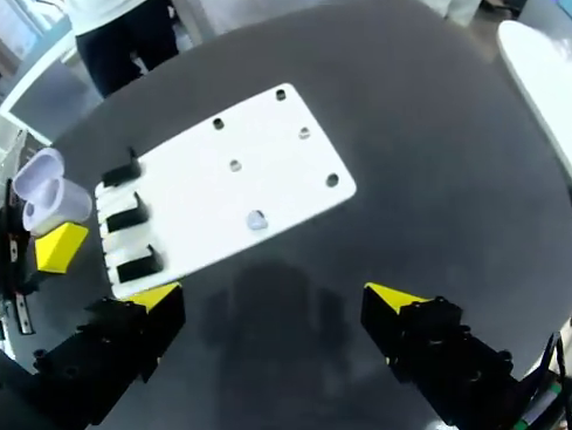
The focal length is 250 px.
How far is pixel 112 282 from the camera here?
23.9 cm

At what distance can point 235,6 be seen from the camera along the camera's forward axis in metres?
1.359

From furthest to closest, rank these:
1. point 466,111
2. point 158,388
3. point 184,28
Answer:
point 184,28 → point 466,111 → point 158,388

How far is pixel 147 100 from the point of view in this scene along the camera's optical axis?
0.307 m

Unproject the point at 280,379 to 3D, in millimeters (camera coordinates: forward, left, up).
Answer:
(203, 5, -160)

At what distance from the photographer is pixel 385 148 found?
0.247 meters

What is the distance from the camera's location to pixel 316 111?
267mm

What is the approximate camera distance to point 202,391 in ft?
0.667

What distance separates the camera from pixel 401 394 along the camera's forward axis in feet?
0.599

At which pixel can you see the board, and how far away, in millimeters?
(276, 152), 254 millimeters

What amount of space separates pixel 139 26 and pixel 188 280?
798 millimetres

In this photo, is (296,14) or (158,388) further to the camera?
(296,14)

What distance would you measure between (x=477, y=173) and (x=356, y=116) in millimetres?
164

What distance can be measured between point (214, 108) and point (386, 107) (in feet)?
0.700

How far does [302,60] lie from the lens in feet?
0.954

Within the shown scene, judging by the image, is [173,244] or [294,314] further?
[173,244]

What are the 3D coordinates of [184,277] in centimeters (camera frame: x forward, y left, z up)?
(23.7, 10.5, -6.5)

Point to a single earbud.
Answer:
(257, 220)

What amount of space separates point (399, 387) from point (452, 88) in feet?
1.226
